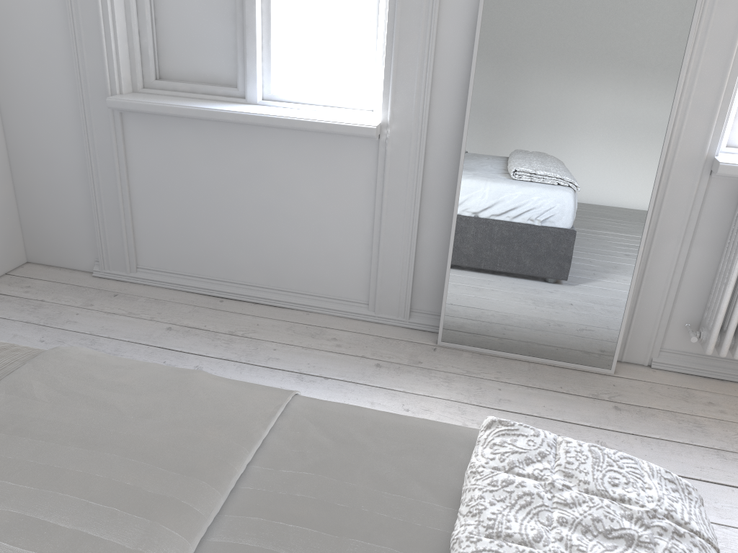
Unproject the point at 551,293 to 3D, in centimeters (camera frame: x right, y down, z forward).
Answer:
(67, 7, 235)

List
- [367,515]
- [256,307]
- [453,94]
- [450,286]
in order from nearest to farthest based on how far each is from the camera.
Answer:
[367,515], [453,94], [450,286], [256,307]

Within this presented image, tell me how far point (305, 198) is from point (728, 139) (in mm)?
1539

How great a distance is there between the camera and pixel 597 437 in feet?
6.72

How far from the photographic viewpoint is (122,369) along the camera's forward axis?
129 cm

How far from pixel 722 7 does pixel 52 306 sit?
104 inches

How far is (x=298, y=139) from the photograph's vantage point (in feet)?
8.08

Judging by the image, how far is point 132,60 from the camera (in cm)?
256

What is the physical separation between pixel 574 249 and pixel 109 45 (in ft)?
6.29

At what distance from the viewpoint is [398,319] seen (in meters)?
2.64

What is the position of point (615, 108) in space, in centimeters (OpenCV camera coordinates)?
(81, -55, 210)

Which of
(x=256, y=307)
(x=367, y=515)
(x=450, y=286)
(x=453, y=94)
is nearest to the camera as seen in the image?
(x=367, y=515)

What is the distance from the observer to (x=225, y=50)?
255 centimetres

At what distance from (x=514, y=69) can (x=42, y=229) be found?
2.18m

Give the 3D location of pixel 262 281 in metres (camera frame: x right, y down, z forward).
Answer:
(-0.46, 0.03, 2.75)

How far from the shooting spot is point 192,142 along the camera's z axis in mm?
2572

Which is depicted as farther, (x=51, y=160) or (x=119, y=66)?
(x=51, y=160)

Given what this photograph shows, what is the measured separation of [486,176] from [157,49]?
1441 millimetres

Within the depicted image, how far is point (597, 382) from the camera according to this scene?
234 centimetres

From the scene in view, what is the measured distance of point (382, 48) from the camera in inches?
89.0

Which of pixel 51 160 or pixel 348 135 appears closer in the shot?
pixel 348 135

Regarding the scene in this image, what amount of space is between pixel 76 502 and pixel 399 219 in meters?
1.75
